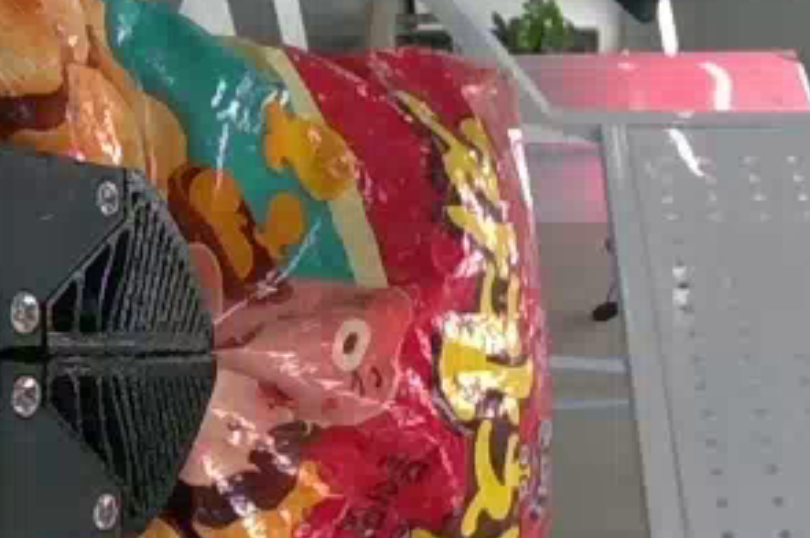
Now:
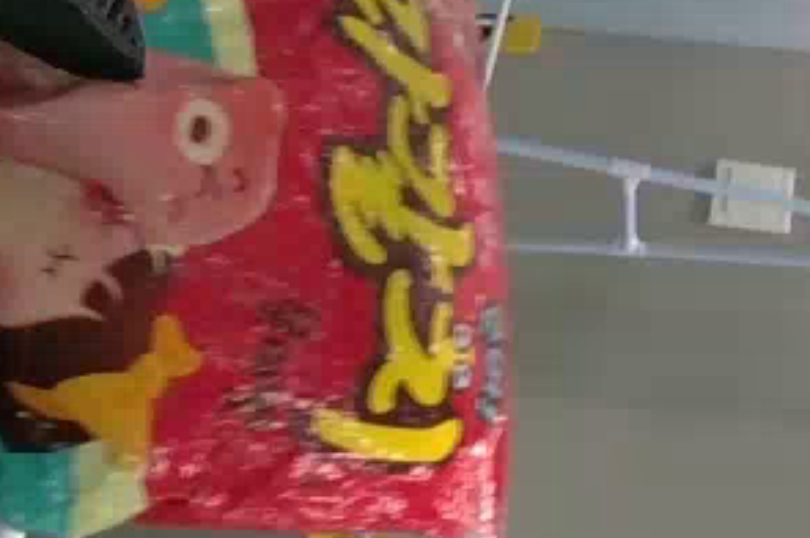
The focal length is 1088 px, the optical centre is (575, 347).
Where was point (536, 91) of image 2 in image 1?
hidden
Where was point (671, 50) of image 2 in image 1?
hidden
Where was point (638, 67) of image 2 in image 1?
hidden
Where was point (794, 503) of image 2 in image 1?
out of view
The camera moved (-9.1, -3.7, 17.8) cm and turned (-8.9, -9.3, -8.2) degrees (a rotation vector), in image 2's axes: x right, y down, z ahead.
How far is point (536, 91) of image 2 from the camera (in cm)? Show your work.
In image 1: hidden, so can't triangulate
Depth ~ 174.7 cm
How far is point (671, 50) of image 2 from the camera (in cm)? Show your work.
In image 1: hidden, so can't triangulate
Depth ~ 178.7 cm
